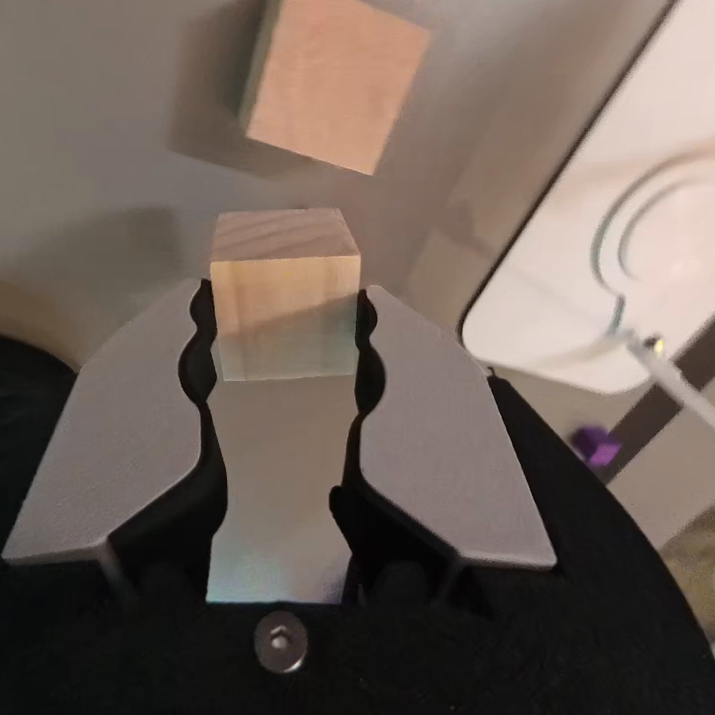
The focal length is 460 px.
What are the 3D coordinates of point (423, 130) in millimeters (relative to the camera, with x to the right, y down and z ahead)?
(30, -110, 222)

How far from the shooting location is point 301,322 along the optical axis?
0.125 metres

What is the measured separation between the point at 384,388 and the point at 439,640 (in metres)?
0.046

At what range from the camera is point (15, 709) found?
4.2cm

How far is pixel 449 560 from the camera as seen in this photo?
67mm

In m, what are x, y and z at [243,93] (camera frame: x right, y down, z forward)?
(-0.051, -0.116, 0.189)

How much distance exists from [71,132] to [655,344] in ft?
1.141

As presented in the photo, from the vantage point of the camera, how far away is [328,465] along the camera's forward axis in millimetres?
352

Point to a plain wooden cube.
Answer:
(286, 297)

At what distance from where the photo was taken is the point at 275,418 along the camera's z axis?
310 mm

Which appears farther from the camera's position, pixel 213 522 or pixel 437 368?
pixel 437 368

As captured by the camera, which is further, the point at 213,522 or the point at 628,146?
the point at 628,146

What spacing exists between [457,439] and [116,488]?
5.6cm

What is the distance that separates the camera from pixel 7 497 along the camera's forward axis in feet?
0.204

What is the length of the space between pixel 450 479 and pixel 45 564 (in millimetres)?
59

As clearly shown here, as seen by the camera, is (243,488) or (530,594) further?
(243,488)

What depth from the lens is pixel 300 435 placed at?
32.6 centimetres

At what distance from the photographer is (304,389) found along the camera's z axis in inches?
11.86
